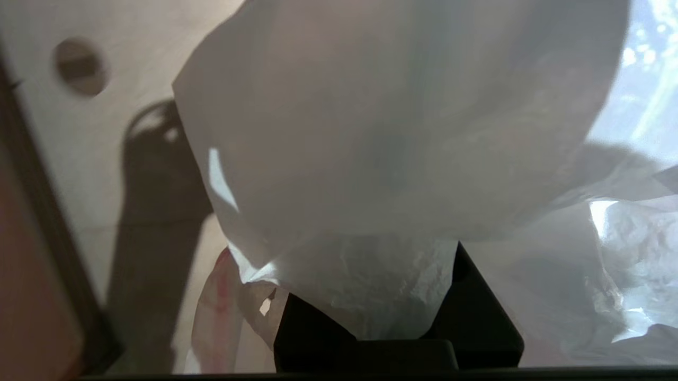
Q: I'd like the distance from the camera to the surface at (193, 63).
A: Maybe 38.7 centimeters.
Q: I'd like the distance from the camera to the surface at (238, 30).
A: Maybe 36.5 centimeters.
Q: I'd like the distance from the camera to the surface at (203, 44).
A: Maybe 37.8 centimeters.
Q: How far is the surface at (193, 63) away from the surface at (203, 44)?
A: roughly 2.5 centimeters
